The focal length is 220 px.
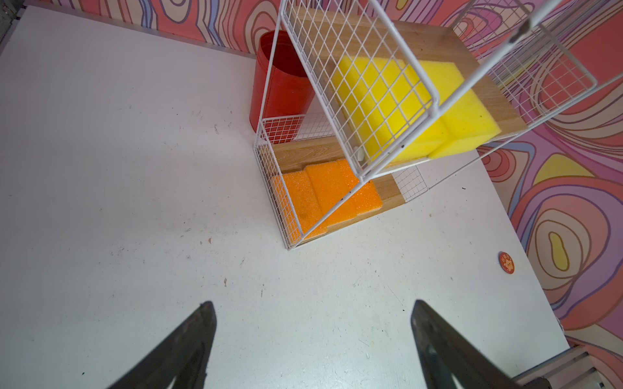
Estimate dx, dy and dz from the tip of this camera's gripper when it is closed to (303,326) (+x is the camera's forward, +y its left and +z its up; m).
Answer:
(0.244, 0.015, -0.146)

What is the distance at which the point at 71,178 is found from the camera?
30.6 centimetres

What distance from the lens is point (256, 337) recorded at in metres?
0.311

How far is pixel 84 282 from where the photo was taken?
270 millimetres

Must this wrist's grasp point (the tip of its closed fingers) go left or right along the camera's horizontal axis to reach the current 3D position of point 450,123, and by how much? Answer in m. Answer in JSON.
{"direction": "right", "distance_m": 0.115}

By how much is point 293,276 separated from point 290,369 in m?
0.117

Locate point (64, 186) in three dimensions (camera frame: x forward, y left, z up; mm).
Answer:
(300, 345, 6)

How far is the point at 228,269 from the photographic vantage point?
0.332 metres

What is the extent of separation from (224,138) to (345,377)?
0.429 m

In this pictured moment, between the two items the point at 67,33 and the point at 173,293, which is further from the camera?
the point at 67,33

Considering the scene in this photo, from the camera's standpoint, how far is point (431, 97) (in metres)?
0.115

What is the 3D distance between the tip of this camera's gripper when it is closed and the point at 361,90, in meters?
0.143

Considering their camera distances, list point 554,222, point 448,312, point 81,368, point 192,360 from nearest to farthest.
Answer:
point 192,360 → point 81,368 → point 448,312 → point 554,222

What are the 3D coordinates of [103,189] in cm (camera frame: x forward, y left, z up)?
(31.5, 30.5, 0.2)

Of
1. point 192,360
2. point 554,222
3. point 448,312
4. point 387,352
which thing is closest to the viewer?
point 192,360

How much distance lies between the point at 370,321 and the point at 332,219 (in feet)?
0.579

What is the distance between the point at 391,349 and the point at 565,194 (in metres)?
0.628

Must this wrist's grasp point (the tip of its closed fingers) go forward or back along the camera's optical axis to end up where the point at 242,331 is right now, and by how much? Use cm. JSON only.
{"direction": "forward", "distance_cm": 21.4}

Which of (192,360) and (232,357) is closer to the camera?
(192,360)

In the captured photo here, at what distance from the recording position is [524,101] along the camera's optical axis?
2.165 ft

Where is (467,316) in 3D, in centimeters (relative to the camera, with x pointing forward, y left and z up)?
(45.4, -32.1, -24.5)

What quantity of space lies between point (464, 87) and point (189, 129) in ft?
1.391

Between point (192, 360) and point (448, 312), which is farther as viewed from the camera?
point (448, 312)

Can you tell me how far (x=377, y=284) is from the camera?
0.410 metres

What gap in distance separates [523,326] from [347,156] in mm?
638

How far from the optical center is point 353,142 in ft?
0.581

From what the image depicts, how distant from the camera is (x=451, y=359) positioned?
0.225 feet
